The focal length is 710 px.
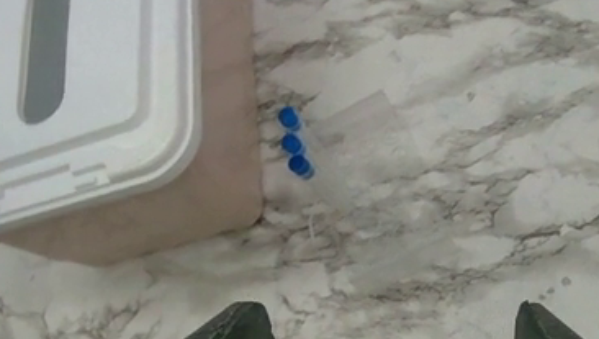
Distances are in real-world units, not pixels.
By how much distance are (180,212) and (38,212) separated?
0.100 meters

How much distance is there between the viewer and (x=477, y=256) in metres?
0.489

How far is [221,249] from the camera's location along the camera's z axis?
583mm

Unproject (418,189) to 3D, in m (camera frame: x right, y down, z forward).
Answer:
(0.090, 0.015, 0.531)

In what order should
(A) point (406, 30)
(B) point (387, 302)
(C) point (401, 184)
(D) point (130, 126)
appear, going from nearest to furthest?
(D) point (130, 126) < (B) point (387, 302) < (C) point (401, 184) < (A) point (406, 30)

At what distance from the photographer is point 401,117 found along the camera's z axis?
564 millimetres

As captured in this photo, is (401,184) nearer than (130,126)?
No

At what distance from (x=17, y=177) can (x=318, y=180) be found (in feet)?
0.695

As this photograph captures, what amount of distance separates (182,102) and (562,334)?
36.7 cm

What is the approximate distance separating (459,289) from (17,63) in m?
0.340

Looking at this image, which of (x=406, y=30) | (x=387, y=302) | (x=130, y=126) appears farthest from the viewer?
(x=406, y=30)

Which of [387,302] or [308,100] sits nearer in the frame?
[387,302]

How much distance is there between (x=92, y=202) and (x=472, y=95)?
0.930ft

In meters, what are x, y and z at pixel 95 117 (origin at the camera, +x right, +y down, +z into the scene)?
(-0.124, -0.031, 0.471)

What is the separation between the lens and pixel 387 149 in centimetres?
55.5

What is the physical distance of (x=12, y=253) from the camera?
677 millimetres

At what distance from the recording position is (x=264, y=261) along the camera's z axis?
56.2cm

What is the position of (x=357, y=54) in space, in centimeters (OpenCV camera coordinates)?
(5.1, -9.6, 60.8)

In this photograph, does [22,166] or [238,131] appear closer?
[22,166]

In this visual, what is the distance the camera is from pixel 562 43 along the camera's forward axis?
53.1 centimetres

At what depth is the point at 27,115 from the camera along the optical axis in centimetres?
50.1

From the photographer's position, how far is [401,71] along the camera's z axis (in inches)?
22.92

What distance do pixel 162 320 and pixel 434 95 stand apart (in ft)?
0.914
